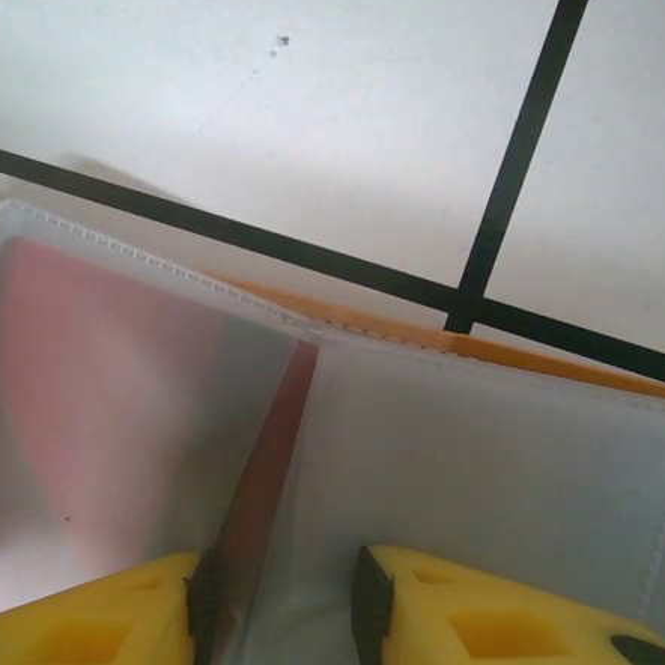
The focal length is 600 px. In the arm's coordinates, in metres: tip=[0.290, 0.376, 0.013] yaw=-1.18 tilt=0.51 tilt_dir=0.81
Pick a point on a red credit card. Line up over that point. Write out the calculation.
Red credit card: pixel (270, 461)
Where the gripper would land: (289, 579)
Gap right in the image ≈ -0.001 m
Gap up in the image ≈ 0.020 m
Image right, in the arm's axes = (cos(yaw), sin(yaw)) = (cos(-1.18), sin(-1.18)) = (0.381, -0.925)
Image up, in the arm's axes = (-sin(yaw), cos(yaw)) = (0.925, 0.381)
Move = gap right × image right + gap up × image up = -0.001 × (0.381, -0.925) + 0.020 × (0.925, 0.381) = (0.018, 0.009) m
New position = tip + move = (0.290, 0.376) + (0.018, 0.009) = (0.308, 0.385) m
Length of the move = √(0.018² + 0.009²) = 0.02012 m
Lined up before the move (within 0.02 m)? 0.02012 ≥ 0.02, so no
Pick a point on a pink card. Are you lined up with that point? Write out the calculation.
Pink card: pixel (81, 384)
Where the gripper would land: (289, 579)
Gap right in the image ≈ -0.031 m
Gap up in the image ≈ 0.031 m
Image right, in the arm's axes = (cos(yaw), sin(yaw)) = (cos(-1.18), sin(-1.18)) = (0.381, -0.925)
Image up, in the arm's axes = (-sin(yaw), cos(yaw)) = (0.925, 0.381)
Move = gap right × image right + gap up × image up = -0.031 × (0.381, -0.925) + 0.031 × (0.925, 0.381) = (0.017, 0.040) m
New position = tip + move = (0.290, 0.376) + (0.017, 0.040) = (0.307, 0.416) m
Length of the move = √(0.017² + 0.040²) = 0.043 m
Lined up (within 0.02 m)? 0.043 ≥ 0.02, so no
